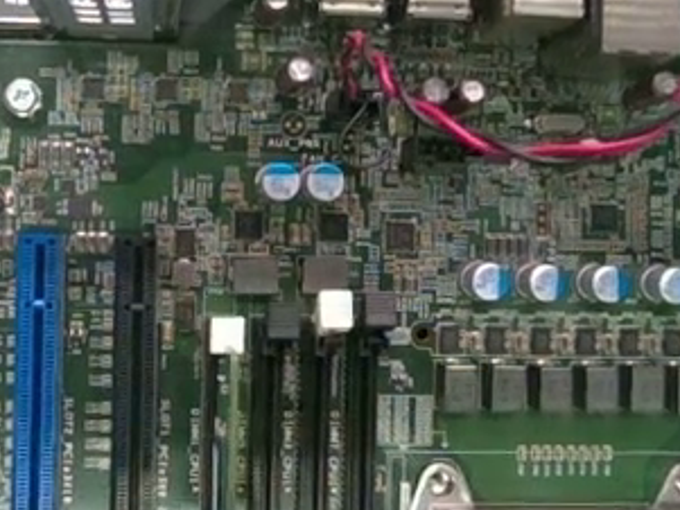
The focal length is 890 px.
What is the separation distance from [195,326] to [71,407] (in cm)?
3.2

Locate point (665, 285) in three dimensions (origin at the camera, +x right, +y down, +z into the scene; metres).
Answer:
(0.070, 0.006, 0.207)

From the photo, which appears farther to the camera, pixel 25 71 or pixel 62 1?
pixel 25 71

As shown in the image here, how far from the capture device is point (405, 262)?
0.664 feet

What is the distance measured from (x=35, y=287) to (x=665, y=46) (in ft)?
0.441

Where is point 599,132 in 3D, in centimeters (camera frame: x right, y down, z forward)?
(5.8, -2.8, 21.1)

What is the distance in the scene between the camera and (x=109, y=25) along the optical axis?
17.7 cm

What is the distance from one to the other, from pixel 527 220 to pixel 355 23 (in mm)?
59

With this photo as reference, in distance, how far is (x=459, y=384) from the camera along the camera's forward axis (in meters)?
0.202

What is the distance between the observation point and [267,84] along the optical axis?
19.6 cm

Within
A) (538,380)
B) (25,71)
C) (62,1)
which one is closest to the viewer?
(62,1)

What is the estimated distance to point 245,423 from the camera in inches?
7.66

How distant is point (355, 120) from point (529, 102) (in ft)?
0.156

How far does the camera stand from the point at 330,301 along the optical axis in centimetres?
18.0

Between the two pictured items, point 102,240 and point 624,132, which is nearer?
point 102,240

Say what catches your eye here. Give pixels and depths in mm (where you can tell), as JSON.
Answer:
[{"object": "red wire", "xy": [617, 145]}, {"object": "motherboard", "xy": [493, 213], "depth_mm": 206}]

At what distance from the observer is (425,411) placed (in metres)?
0.204

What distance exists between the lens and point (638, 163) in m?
0.213
